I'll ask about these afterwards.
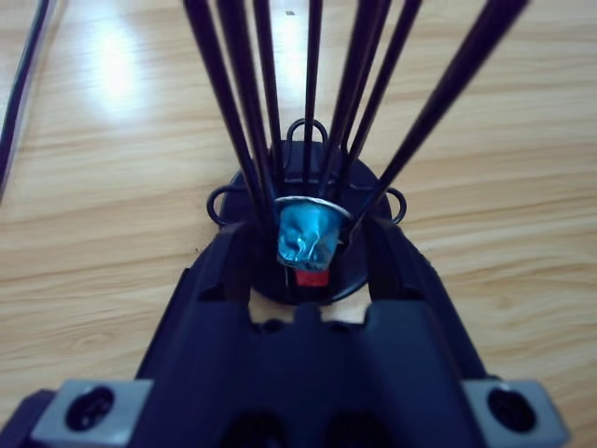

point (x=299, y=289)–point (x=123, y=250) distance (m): 0.113
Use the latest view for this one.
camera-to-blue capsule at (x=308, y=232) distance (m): 0.106
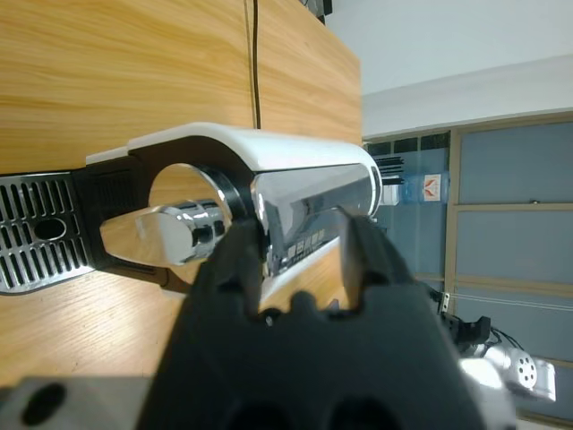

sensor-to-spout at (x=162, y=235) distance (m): 0.122
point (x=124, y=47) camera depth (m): 0.258
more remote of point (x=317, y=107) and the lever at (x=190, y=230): point (x=317, y=107)
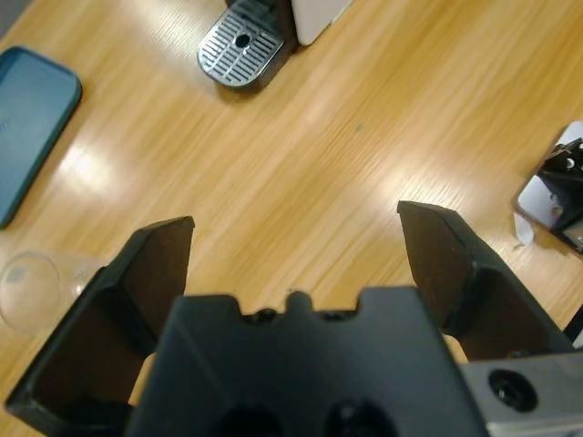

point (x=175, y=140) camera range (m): 0.322
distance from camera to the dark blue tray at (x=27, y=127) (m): 0.348
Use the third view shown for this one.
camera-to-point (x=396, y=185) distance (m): 0.284
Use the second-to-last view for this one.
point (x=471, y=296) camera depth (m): 2.703
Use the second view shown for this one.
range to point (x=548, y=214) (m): 2.270
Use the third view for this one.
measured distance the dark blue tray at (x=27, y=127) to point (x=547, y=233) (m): 0.625
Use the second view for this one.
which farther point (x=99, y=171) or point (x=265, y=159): point (x=99, y=171)
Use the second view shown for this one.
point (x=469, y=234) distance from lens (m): 2.604
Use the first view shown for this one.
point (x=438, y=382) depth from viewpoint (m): 0.046
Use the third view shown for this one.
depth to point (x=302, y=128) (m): 0.304
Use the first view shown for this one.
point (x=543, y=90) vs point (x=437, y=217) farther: point (x=543, y=90)
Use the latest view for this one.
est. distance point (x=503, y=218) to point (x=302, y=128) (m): 0.226
